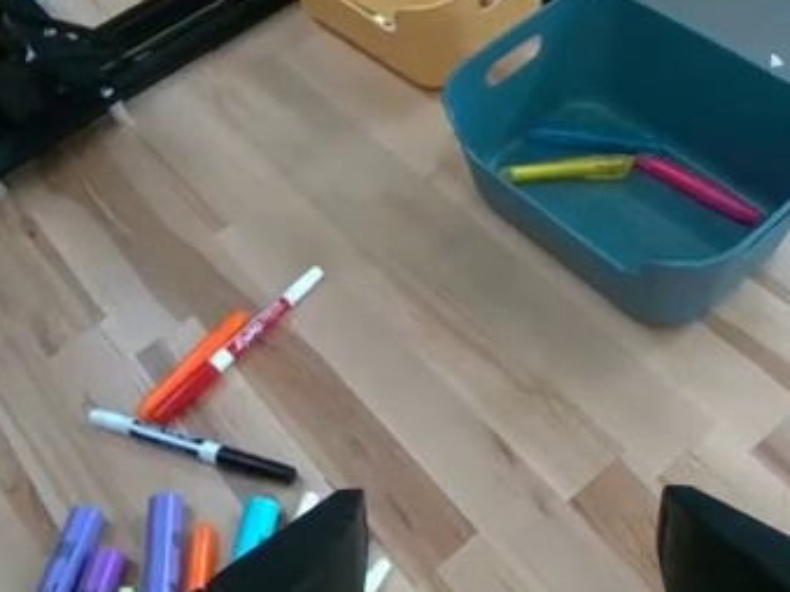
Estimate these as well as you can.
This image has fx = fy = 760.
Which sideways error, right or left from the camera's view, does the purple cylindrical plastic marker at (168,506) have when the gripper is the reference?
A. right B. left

B.

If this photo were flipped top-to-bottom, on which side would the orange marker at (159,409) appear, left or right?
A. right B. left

B.

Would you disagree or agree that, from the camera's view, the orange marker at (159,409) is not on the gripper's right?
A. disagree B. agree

B.

